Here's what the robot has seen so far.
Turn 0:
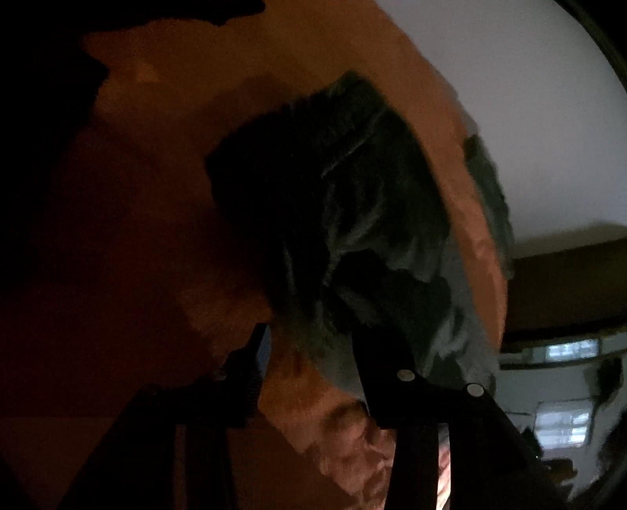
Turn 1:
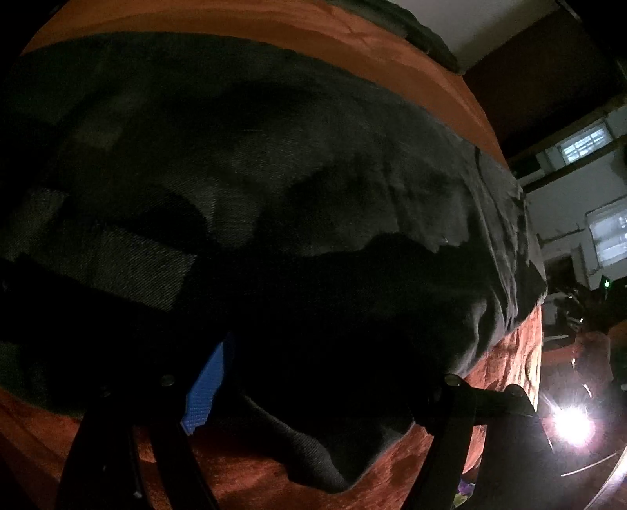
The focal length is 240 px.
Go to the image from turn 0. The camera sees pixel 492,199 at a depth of 61.3 centimetres.
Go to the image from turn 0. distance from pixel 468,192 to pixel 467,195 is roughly 2.5 centimetres
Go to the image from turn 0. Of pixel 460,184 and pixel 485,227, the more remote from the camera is pixel 485,227.
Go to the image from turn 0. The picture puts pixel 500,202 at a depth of 64.4 centimetres.
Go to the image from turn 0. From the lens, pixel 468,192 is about 46.5 centimetres away.
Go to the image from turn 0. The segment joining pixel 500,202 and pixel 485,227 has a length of 27.9 centimetres.
